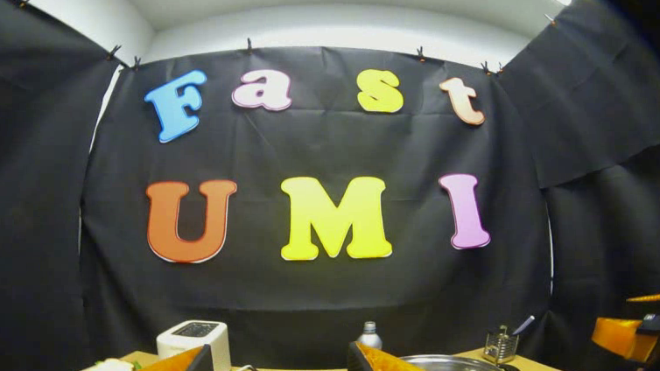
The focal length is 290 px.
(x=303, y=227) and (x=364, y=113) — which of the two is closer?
(x=303, y=227)

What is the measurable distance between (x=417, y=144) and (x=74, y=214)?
127.0 centimetres

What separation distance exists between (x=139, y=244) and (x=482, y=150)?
1.296m

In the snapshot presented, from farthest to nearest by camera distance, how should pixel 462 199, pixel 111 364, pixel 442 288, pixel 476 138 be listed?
pixel 476 138 > pixel 462 199 > pixel 442 288 > pixel 111 364

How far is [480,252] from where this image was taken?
815 millimetres

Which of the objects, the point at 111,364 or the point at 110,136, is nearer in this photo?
the point at 111,364

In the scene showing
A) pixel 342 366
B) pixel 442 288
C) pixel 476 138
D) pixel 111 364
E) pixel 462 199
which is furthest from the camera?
pixel 476 138

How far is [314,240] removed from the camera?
0.827 m

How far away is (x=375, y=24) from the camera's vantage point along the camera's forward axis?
58.11 inches

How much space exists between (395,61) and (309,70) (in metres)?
0.419

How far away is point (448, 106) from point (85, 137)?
1.489 metres

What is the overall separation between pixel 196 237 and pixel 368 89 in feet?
2.988

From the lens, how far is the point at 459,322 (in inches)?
27.92

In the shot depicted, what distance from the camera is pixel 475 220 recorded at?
870mm

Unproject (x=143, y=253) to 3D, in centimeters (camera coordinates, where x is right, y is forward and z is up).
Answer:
(-57.2, 69.7, -22.1)

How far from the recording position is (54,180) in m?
0.610

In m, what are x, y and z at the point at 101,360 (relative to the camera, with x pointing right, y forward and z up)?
(-0.734, 0.499, -0.618)

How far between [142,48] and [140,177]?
4.089 feet

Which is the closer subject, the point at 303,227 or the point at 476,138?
the point at 303,227

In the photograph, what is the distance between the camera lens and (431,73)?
3.944 ft

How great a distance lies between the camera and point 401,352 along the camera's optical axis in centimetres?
67.1

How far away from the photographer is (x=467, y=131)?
105.3 centimetres

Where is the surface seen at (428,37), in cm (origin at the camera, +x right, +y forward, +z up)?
(66.5, 150.4, 111.1)
